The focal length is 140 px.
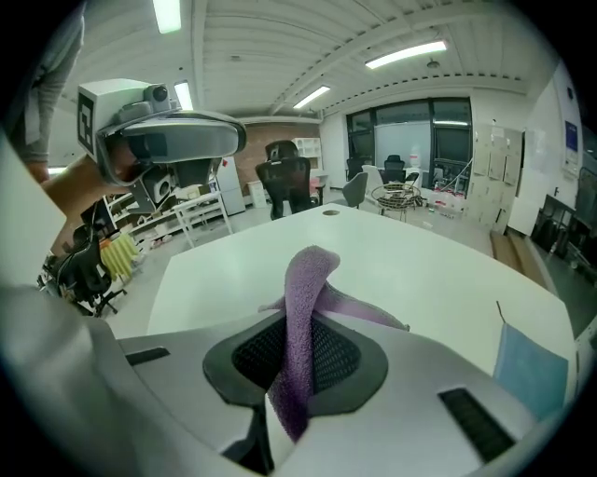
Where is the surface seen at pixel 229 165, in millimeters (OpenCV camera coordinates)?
(-1746, -1859, 3064)

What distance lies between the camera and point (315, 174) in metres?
4.423

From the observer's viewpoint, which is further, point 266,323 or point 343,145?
point 343,145

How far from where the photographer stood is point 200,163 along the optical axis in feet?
0.414

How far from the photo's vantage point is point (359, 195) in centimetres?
158.3

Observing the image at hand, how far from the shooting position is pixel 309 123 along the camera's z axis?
13.276ft

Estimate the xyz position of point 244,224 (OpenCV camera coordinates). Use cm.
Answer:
(-113.0, -32.5, 282.1)

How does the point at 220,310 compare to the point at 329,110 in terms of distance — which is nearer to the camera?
the point at 220,310

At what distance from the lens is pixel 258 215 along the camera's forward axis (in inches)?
124.28

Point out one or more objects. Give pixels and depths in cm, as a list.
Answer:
- purple cloth (300, 326): 8.6 cm

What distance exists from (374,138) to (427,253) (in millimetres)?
4677

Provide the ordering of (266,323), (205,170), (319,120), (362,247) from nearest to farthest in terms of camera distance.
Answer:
(266,323), (205,170), (362,247), (319,120)

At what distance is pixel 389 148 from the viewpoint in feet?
9.984

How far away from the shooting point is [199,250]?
1.136 feet

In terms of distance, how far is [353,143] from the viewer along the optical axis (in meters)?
3.881

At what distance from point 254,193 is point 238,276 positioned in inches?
145.71

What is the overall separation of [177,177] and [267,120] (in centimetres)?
461.4

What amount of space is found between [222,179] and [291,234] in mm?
3638
